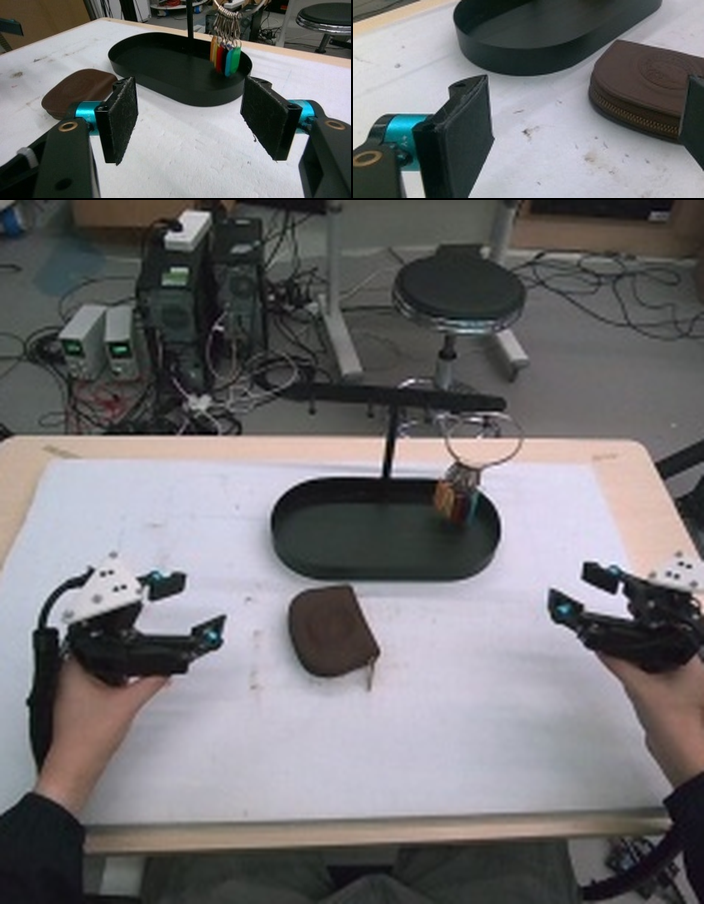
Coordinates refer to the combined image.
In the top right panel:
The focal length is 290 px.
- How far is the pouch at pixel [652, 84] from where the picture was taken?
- 207 mm
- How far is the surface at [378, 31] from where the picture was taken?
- 351 mm
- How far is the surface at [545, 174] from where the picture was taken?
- 193 mm
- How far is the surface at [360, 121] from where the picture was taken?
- 244 mm
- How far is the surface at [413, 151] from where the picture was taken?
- 82 mm
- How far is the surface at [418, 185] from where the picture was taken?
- 196 mm
